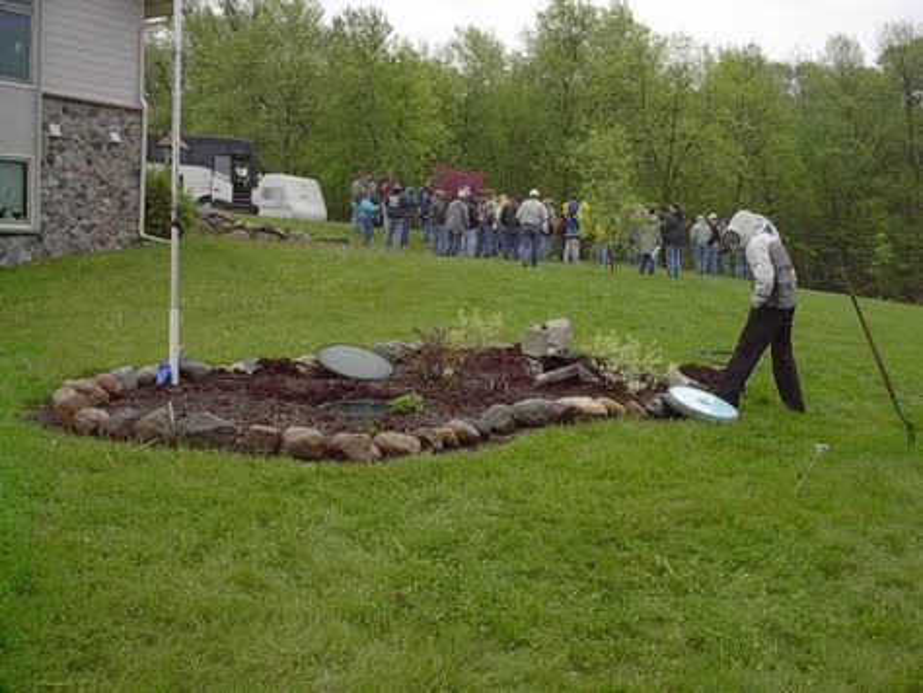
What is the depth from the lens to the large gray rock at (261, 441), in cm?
632.4
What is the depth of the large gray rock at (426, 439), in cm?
655.5
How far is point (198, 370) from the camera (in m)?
8.148
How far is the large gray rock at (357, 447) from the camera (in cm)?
623.8
